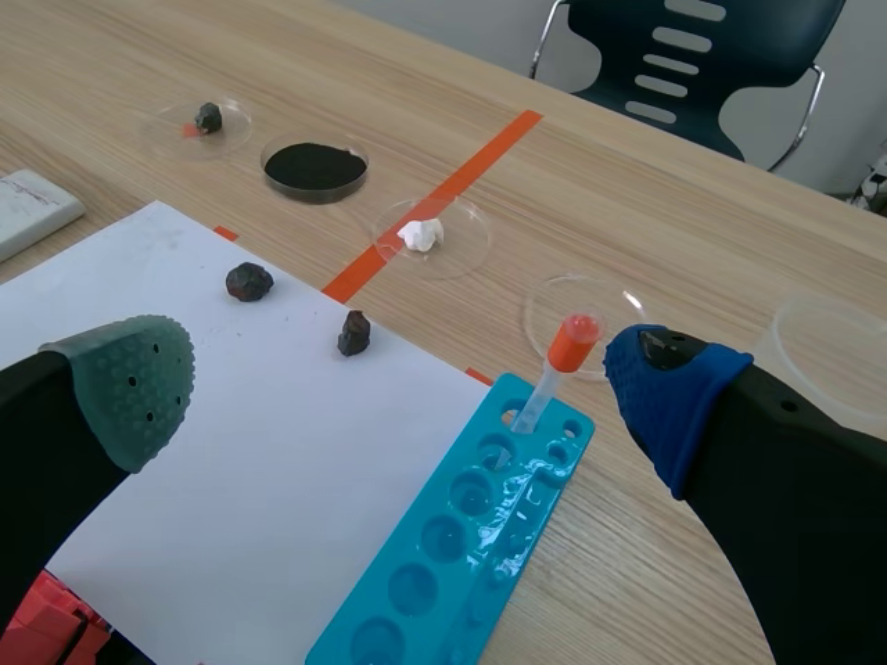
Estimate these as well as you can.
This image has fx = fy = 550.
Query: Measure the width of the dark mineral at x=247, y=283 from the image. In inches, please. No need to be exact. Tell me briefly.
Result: Measured across, the dark mineral at x=247, y=283 comes to 1 in.
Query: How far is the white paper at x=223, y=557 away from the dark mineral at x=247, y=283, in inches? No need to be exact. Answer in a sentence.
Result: Measured in 3D, the distance from the white paper at x=223, y=557 to the dark mineral at x=247, y=283 is 7 in.
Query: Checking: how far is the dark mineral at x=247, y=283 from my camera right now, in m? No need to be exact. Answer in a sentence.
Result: The distance from the camera to the dark mineral at x=247, y=283 is 0.35 m.
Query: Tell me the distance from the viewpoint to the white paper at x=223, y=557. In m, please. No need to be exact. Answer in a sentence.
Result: Along the camera's viewing axis, the white paper at x=223, y=557 is 0.26 m out.
